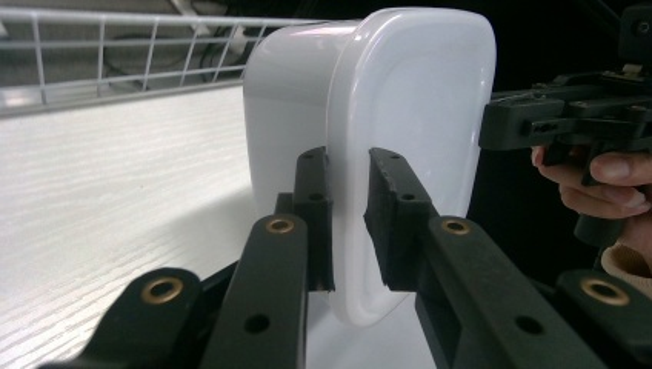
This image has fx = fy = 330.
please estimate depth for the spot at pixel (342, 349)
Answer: Approximately 385 mm
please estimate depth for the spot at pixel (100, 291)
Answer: Approximately 290 mm
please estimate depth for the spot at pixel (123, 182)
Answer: Approximately 352 mm
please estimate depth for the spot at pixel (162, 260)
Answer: Approximately 330 mm
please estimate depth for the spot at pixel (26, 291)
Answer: Approximately 266 mm
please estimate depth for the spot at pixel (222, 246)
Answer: Approximately 368 mm
